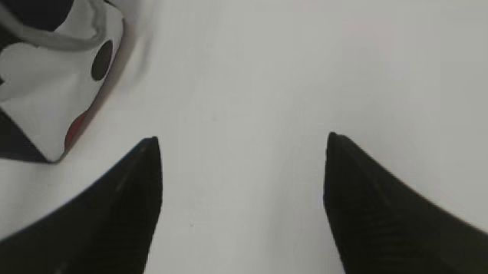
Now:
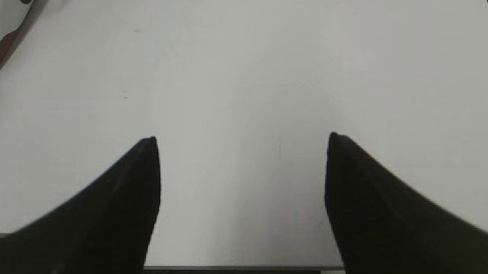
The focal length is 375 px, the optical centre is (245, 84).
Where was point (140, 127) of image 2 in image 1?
[207, 256]
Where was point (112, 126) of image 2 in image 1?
[175, 248]
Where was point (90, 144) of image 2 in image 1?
[151, 270]
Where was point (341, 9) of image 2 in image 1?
[458, 117]
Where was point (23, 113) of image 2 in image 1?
hidden
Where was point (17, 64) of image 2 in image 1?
[84, 149]
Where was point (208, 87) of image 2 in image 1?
[288, 211]
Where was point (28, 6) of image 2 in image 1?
[100, 82]
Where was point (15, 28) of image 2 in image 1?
[85, 109]
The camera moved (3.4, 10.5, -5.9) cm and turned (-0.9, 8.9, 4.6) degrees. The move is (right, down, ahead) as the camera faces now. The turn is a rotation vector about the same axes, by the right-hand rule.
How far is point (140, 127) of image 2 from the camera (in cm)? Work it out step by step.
Match in image 1: (207, 256)
Lens distortion: small
Without the rotation = (207, 256) rotated by (0.9, -8.9, -4.6) degrees = (161, 258)
Disparity in y = 258 − 127 = 131 px
Pixels from centre = 258 − 84 = 174 px
Depth = (focal length × move down − pixels from centre × move ahead) ÷ disparity = (375 × 10.5 − 174 × (-5.9)) ÷ 131 = (3937.5 − (-1026.6)) ÷ 131 = 4964.1 ÷ 131 = 37.9 cm
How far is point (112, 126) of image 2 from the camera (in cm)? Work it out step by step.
Match in image 1: (175, 248)
Lens distortion: small
Without the rotation = (175, 248) rotated by (0.9, -8.9, -4.6) degrees = (127, 255)
Disparity in y = 255 − 126 = 129 px
Pixels from centre = 255 − 84 = 171 px
Depth = (focal length × move down − pixels from centre × move ahead) ÷ disparity = (375 × 10.5 − 171 × (-5.9)) ÷ 129 = (3937.5 − (-1008.9)) ÷ 129 = 4946.4 ÷ 129 = 38.3 cm
